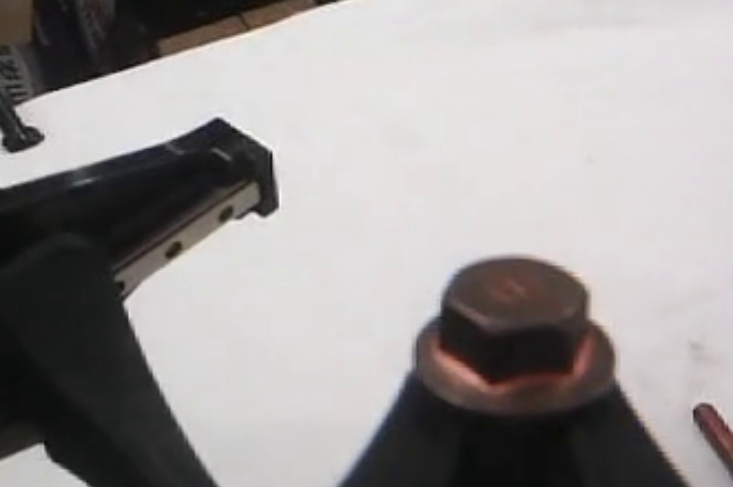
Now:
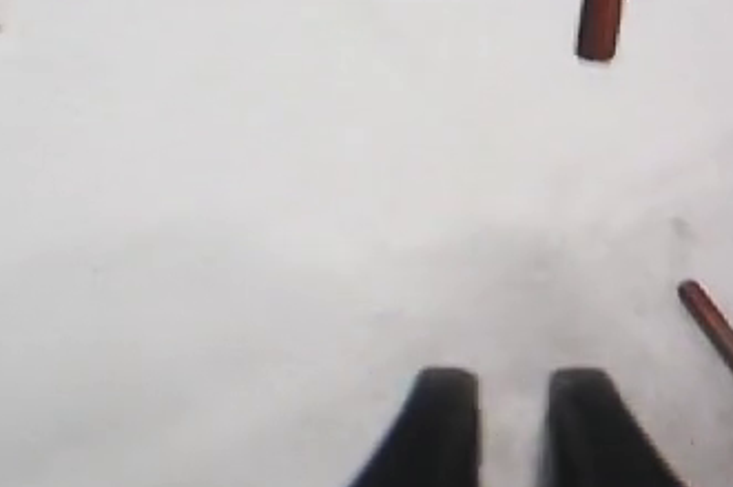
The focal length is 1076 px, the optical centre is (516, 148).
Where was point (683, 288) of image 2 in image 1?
[698, 412]
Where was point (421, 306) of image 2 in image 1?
hidden
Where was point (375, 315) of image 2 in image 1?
hidden
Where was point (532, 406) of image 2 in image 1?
out of view
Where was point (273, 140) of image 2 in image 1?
[296, 253]
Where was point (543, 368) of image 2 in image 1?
out of view
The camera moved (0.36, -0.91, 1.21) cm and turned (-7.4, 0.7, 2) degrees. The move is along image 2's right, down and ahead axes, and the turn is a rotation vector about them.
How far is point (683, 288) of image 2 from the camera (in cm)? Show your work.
In image 1: (698, 412)
Lens distortion: small
Without the rotation = (698, 412) rotated by (7.4, -0.7, -2) degrees = (687, 262)
Disparity in y = 262 - 288 = -26 px
Pixels from centre = 262 - 148 = 114 px
Depth = (focal length * move down - pixels from centre * move ahead) / disparity = (1076 * (-0.91) - 114 * 1.21) / (-26) = (-979.16 - 137.94) / (-26) = -1117.1 / (-26) = 43.0 cm
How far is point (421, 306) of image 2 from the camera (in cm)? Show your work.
In image 1: hidden, so can't triangulate
Estimated depth: about 44.5 cm
